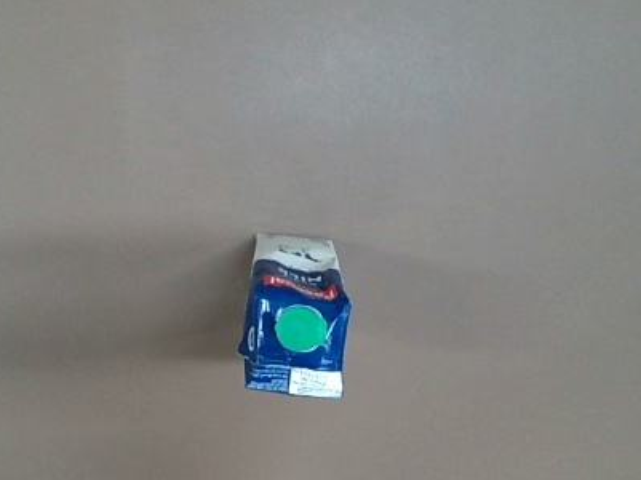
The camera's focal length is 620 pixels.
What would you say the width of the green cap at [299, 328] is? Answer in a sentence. The green cap at [299, 328] is approximately 1.4 inches in width.
